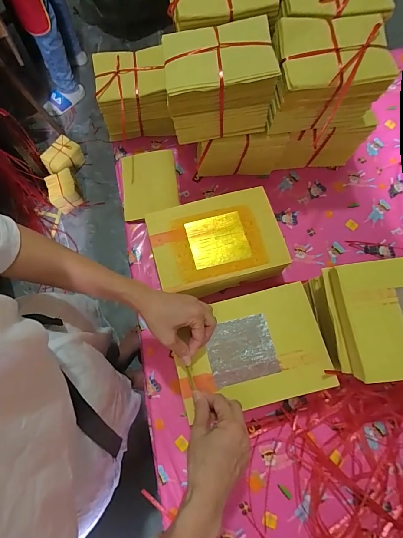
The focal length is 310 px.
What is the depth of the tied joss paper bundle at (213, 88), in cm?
50.5
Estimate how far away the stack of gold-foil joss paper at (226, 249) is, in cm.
58.6
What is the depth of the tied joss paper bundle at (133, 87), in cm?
66.3
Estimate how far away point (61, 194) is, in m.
1.391
